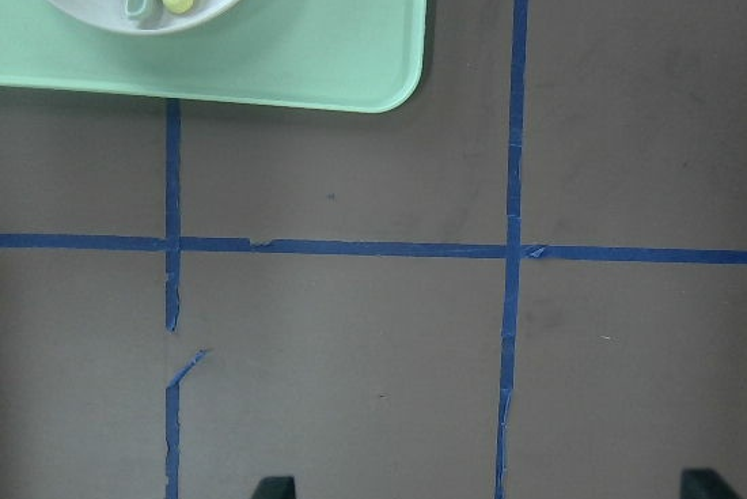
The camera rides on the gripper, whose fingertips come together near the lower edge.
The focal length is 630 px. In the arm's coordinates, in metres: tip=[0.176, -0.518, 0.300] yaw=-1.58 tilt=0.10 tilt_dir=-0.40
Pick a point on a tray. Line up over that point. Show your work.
Tray: at (328, 33)
Where the gripper would land: (442, 335)
Error right in the picture ~ -0.077 m
Error up in the picture ~ 0.215 m
Picture right, in the arm's axes = (cos(yaw), sin(yaw)) = (cos(-1.58), sin(-1.58)) = (-0.009, -1.000)
Picture up, in the arm's axes = (-sin(yaw), cos(yaw)) = (1.000, -0.009)
Move = error right * picture right + error up * picture up = -0.077 * (-0.009, -1.000) + 0.215 * (1.000, -0.009) = (0.216, 0.075) m
Target = tip + move = (0.176, -0.518) + (0.216, 0.075) = (0.392, -0.443) m
Length of the move = sqrt(0.216**2 + 0.075**2) = 0.229 m
Lined up before the move (within 0.02 m)? 0.229 >= 0.02, so no
